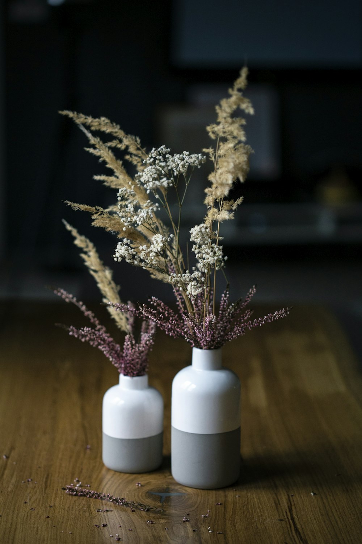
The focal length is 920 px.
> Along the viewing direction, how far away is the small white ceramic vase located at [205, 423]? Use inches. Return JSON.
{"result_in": 39}
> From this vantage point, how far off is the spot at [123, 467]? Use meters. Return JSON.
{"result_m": 1.04}
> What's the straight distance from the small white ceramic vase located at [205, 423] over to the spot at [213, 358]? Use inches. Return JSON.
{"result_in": 3}
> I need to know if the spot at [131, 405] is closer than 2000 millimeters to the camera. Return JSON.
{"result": true}
